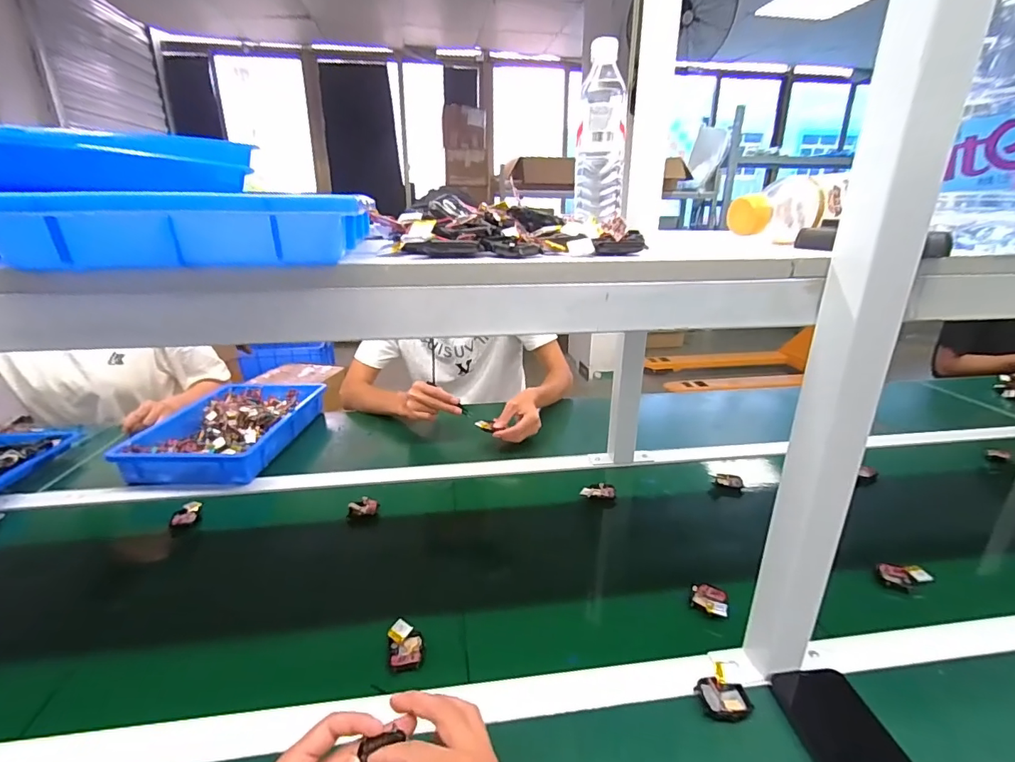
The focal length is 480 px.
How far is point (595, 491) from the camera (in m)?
0.803
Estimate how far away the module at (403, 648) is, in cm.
52.3
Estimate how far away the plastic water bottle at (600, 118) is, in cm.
60.0
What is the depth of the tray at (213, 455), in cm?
97.9
